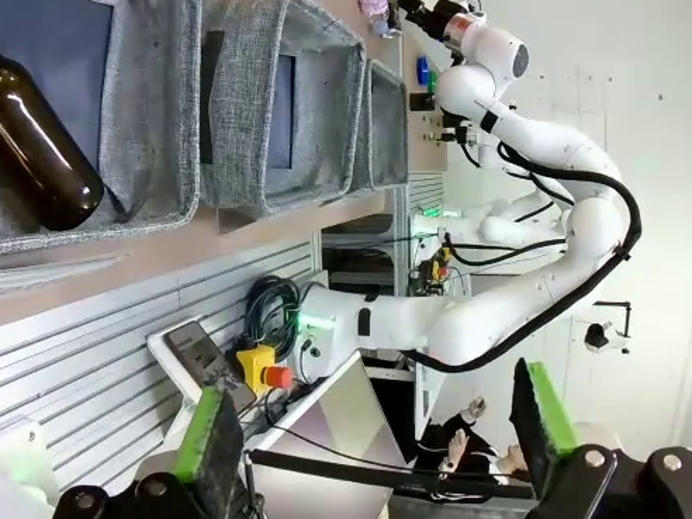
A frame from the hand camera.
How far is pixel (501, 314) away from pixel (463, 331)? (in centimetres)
7.7 cm
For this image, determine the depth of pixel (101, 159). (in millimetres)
381 mm
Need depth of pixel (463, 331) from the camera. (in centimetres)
90.3 cm
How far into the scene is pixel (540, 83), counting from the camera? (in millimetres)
3185 mm
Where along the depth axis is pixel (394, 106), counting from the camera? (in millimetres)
1045 mm
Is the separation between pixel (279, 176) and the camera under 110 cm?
yes
